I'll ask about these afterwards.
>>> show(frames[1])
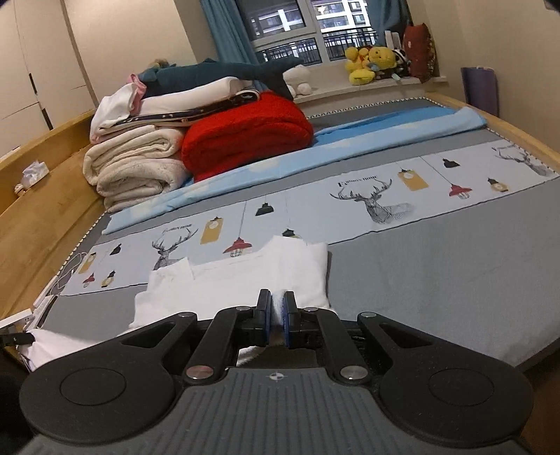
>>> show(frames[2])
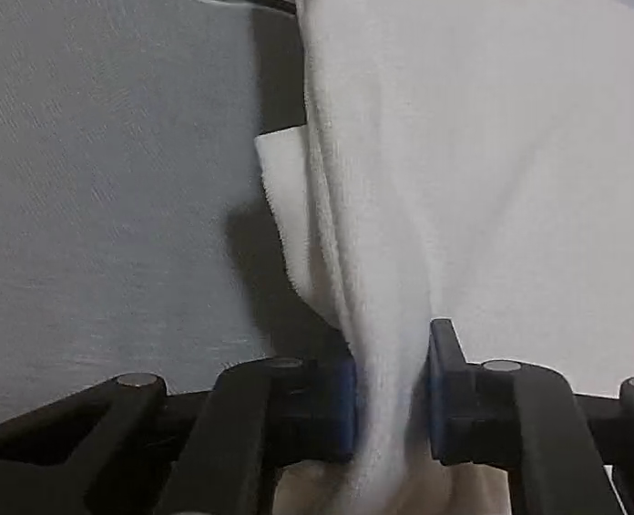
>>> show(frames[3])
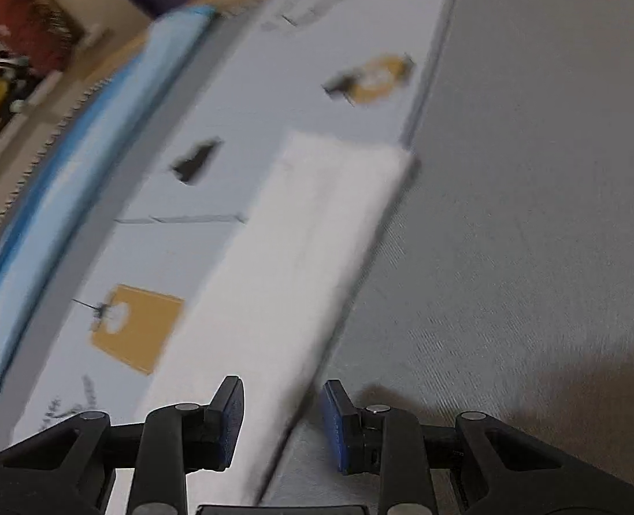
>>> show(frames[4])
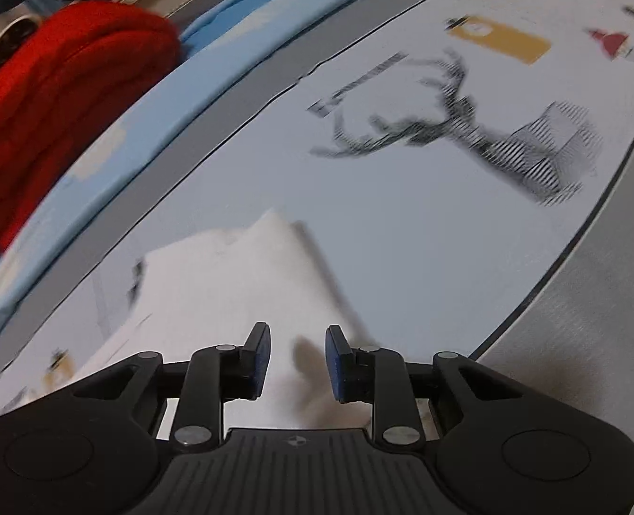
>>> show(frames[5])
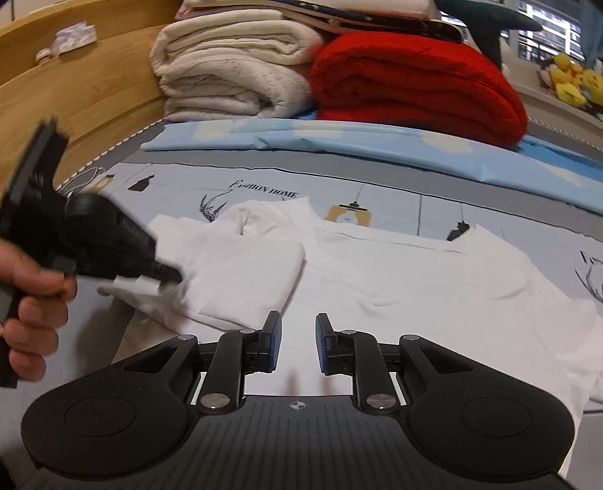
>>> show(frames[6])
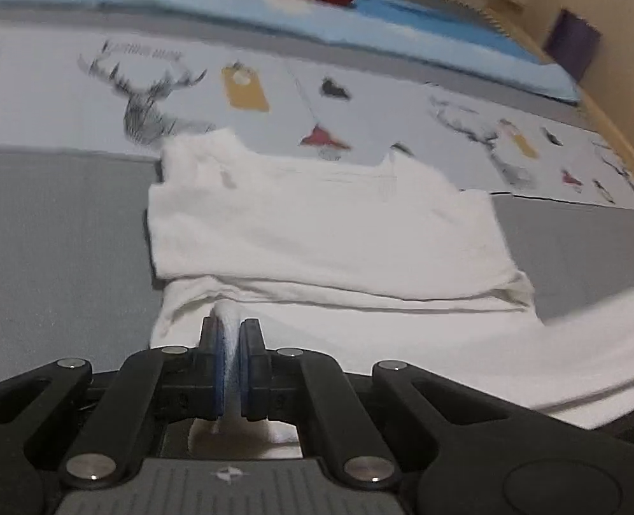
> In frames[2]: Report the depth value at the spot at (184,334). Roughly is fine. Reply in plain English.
I'd estimate 19 centimetres.
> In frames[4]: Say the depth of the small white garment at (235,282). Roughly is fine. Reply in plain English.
About 27 centimetres from the camera.
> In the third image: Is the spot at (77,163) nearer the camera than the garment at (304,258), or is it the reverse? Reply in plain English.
It's the garment at (304,258).
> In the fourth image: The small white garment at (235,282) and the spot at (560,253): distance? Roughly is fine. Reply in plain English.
Around 23 centimetres.
